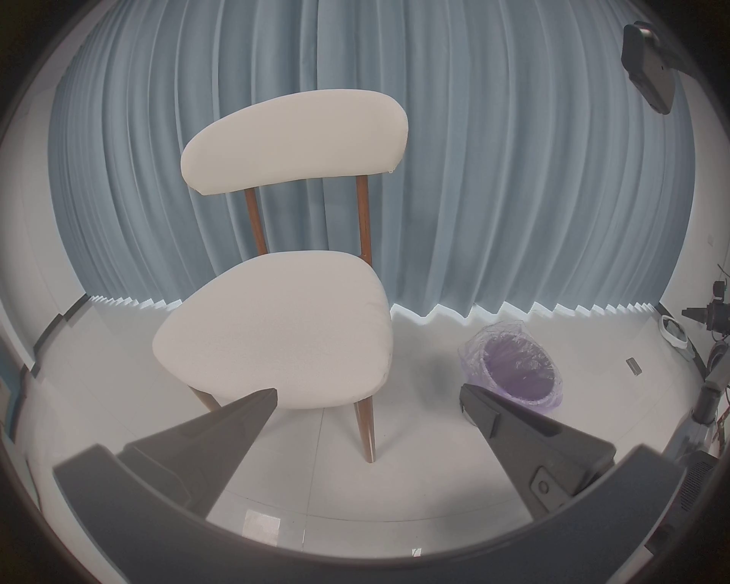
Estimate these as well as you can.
In camera coordinates, pixel (274, 289) has a depth of 34.5 cm.
Pixel (498, 176) lies at roughly 51.1 cm from the camera.
The range from the camera to pixel (439, 294) is 88.1 cm.
In this image, the depth of pixel (459, 292) is roughly 81.9 cm.
The camera is separated from pixel (376, 439) by 48.5 cm.
In this image, the depth of pixel (451, 228) is roughly 69.2 cm.
Pixel (438, 468) is at a depth of 40.2 cm.
